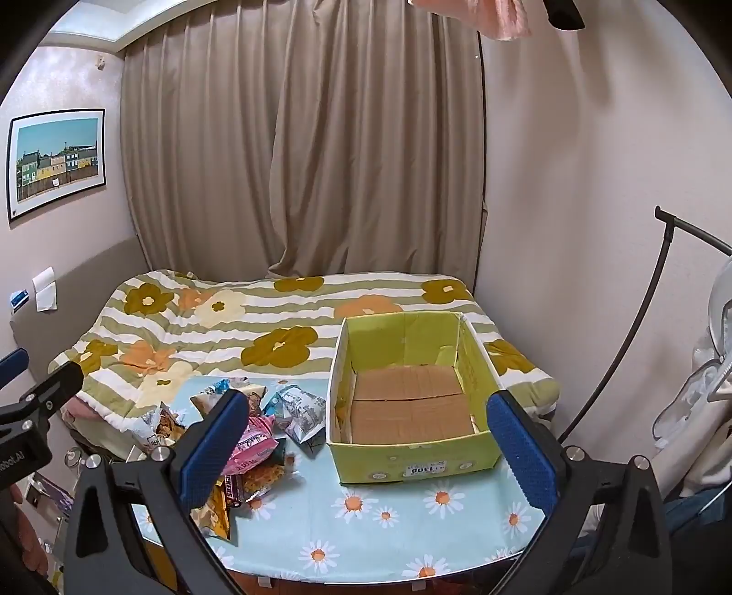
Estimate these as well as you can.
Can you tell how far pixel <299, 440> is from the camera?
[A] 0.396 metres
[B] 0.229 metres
A
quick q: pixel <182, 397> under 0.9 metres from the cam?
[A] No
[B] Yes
B
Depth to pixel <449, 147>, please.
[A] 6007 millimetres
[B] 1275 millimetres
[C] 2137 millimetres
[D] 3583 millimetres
B
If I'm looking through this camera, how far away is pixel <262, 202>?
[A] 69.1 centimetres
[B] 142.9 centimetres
B
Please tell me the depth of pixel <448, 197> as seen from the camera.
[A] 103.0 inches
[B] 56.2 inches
B
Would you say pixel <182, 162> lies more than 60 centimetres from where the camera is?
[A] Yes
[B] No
A
